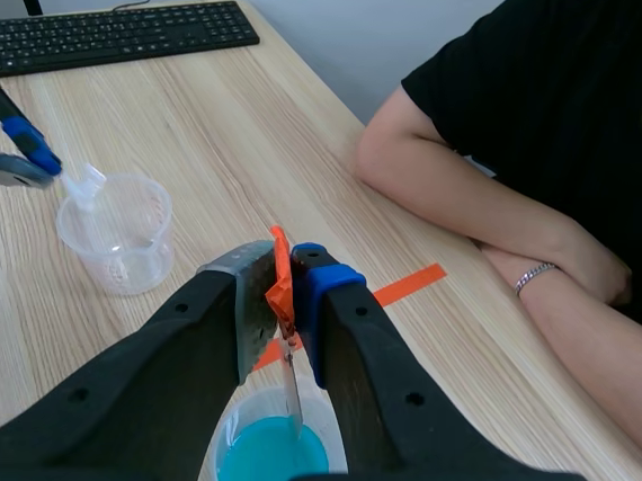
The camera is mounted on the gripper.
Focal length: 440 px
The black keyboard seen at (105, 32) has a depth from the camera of 67.0 centimetres.
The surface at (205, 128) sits 59.5 centimetres from the camera.
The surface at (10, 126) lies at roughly 22.0 centimetres from the camera.
